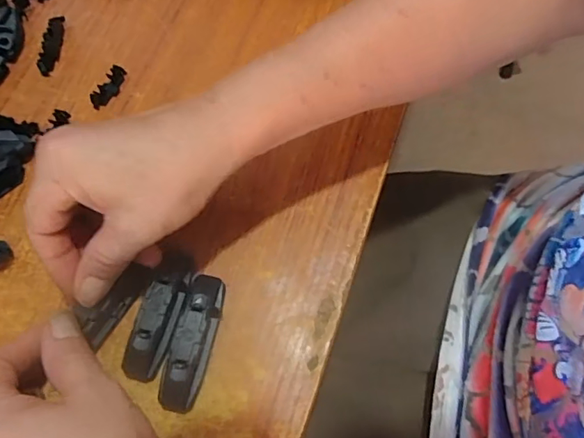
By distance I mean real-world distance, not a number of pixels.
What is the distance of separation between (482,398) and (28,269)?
11.96 inches

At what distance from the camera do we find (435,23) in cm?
26.1

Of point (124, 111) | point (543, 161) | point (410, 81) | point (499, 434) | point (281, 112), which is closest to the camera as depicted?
point (281, 112)

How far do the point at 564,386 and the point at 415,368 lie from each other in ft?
0.498

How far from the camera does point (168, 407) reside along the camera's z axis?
0.274 meters

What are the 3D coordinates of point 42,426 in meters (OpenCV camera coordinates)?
(-0.102, 0.085, 0.202)

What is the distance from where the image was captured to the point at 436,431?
350 millimetres

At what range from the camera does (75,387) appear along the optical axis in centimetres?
22.5

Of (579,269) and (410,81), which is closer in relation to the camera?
(579,269)

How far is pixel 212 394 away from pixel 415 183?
268 millimetres

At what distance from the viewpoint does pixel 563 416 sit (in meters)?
0.259

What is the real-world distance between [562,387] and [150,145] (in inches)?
9.24

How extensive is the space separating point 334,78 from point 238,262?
125mm

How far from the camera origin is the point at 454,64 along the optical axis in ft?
0.913

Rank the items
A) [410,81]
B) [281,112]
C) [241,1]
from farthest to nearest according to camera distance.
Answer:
1. [241,1]
2. [410,81]
3. [281,112]

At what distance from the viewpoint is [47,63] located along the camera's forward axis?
0.358m

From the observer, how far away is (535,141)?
3.611 feet

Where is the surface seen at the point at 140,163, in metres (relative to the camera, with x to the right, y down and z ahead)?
(-0.070, -0.026, 0.230)

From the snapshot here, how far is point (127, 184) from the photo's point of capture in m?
0.231

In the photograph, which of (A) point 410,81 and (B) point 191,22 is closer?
(A) point 410,81

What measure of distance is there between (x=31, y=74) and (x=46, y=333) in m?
0.204

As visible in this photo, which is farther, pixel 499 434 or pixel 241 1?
pixel 241 1

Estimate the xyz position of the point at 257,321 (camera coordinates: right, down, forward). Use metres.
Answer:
(-0.020, 0.060, 0.294)
